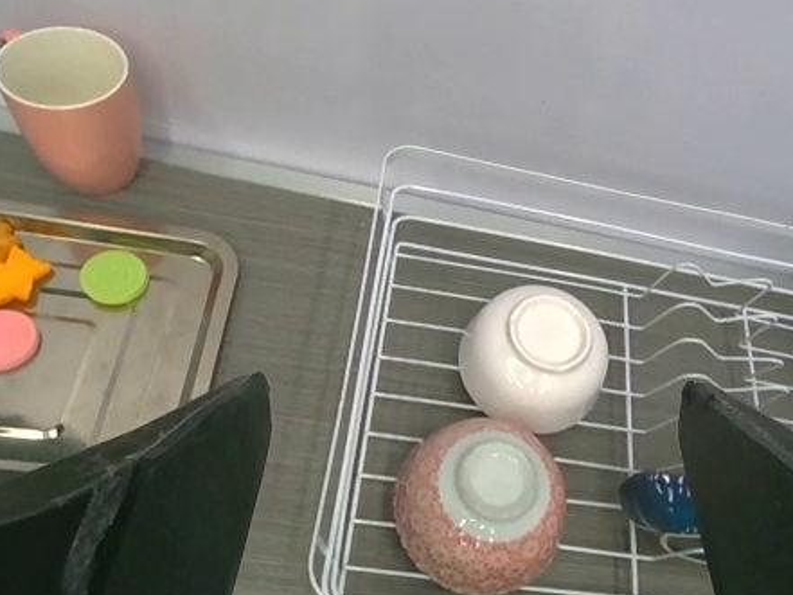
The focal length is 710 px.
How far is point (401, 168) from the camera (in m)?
0.606
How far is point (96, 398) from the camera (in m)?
0.468
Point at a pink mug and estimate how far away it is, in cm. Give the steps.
Position in the image: (63, 81)
Edges: (61, 28), (75, 189)
Apparent size = √((75 − 61)² + (189 − 28)²) = 162 px
True size ≈ 11.4 cm
Depth = focal length × true size ÷ apparent size = 710 × 11.4 ÷ 162 = 50.0 cm
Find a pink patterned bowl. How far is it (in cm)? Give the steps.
Position in the image: (479, 491)
Edges: (462, 592), (496, 421)
Apparent size = √((496 − 462)² + (592 − 421)²) = 174 px
True size ≈ 10.6 cm
Depth = focal length × true size ÷ apparent size = 710 × 10.6 ÷ 174 = 43.3 cm
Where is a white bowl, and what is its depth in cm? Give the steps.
Position in the image: (531, 353)
Edges: (466, 332), (603, 381)
Apparent size = √((603 − 466)² + (381 − 332)²) = 145 px
True size ≈ 10.2 cm
Depth = focal length × true size ÷ apparent size = 710 × 10.2 ÷ 145 = 49.9 cm
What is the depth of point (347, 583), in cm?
44.4
